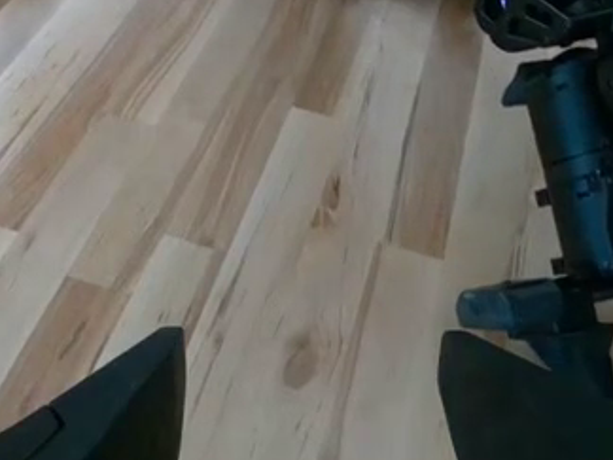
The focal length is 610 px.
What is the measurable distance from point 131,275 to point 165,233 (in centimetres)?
3.8

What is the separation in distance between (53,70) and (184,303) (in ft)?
0.780

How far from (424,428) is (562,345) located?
8.5 cm

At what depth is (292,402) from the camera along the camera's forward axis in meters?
0.337

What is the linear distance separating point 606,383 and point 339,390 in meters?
0.139

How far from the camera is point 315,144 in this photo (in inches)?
18.03

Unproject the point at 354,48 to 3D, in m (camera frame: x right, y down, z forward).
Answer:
(0.039, -0.153, 0.532)

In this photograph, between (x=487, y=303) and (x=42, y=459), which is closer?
(x=42, y=459)

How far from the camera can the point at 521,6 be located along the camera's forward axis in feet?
1.164

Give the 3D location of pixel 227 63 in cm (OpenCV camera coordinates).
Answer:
(-6.5, -13.5, 50.2)

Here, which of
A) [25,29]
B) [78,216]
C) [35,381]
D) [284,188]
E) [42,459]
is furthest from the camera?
[25,29]

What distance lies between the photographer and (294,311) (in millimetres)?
371

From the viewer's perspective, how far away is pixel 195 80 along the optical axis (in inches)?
19.08

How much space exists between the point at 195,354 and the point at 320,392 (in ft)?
0.244

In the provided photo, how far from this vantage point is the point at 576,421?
7.3 cm

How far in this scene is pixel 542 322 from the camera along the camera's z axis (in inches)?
12.91

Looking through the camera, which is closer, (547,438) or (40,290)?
(547,438)

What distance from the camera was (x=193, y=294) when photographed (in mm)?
370

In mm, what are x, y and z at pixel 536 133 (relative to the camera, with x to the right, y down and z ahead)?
(125, -52, 349)

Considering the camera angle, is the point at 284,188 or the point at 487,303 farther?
the point at 284,188

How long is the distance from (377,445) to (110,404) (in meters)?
0.280

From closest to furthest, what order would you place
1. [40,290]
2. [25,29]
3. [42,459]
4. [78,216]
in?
[42,459] < [40,290] < [78,216] < [25,29]

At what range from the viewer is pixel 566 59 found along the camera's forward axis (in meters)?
0.341
